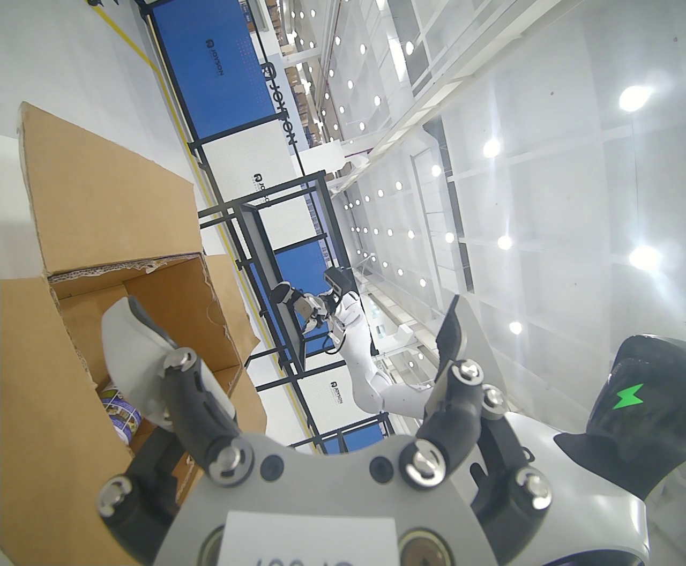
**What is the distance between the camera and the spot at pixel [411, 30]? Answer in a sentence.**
The distance from the camera to the spot at pixel [411, 30] is 4.040 metres.

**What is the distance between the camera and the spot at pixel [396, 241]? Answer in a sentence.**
The distance from the camera to the spot at pixel [396, 241] is 6.873 metres.

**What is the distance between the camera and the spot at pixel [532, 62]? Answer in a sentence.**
The distance from the camera to the spot at pixel [532, 62] is 3.282 metres.

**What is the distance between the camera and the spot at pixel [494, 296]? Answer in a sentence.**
The distance from the camera to the spot at pixel [494, 296] is 4.981 metres.

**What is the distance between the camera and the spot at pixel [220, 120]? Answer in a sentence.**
The distance from the camera to the spot at pixel [220, 120] is 2.713 metres.

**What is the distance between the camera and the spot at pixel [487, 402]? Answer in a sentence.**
The distance from the camera to the spot at pixel [487, 402] is 0.084 metres.

